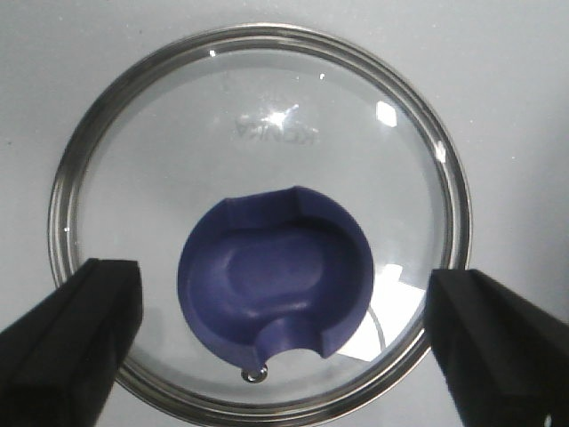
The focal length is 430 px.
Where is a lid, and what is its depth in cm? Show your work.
Location: (236, 111)
Endpoints: (152, 54), (372, 397)
Span in pixels = √((372 − 152)² + (397 − 54)²) = 407 px
Actual span ≈ 17.4 cm
Distance from the camera = focal length × actual span ÷ span in pixels = 430 × 17.4 ÷ 407 = 18.4 cm
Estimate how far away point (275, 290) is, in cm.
14.4
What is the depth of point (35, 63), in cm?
17.3
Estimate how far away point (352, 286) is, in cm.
14.0
